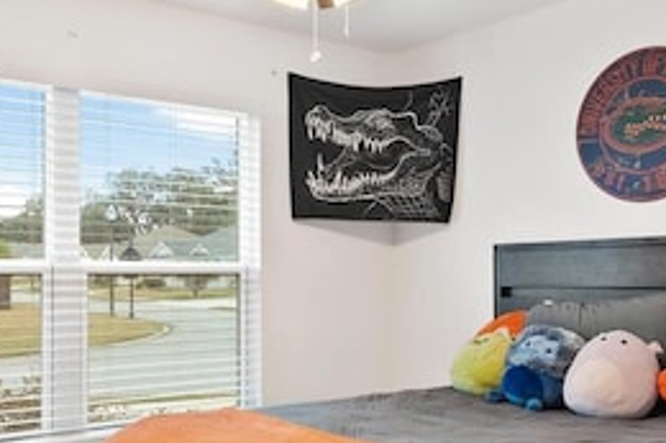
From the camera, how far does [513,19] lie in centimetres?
401

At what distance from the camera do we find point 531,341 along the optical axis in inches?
121

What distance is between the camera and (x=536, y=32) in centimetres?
391

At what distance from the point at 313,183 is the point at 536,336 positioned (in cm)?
148

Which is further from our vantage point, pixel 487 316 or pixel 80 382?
pixel 487 316

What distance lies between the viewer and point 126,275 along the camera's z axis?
3.52m

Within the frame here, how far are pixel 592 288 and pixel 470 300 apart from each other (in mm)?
754

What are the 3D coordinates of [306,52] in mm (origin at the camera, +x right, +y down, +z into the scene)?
(-149, -850, 4179)

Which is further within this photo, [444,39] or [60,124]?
[444,39]

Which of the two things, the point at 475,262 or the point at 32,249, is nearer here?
the point at 32,249

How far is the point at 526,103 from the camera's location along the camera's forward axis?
394cm

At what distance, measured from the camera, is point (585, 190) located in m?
3.68

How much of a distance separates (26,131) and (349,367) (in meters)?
2.03

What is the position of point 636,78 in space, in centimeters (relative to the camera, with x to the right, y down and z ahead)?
(126, -59, 350)

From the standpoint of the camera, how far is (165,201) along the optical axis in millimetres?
3676

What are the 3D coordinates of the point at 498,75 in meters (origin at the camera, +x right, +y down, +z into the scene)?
(0.81, -0.70, 4.08)

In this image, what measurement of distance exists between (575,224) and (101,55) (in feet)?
7.34

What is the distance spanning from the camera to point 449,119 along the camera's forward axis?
4263mm

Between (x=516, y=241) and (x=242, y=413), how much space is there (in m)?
1.89

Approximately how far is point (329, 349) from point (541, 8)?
1952 millimetres

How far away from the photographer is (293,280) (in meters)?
4.04
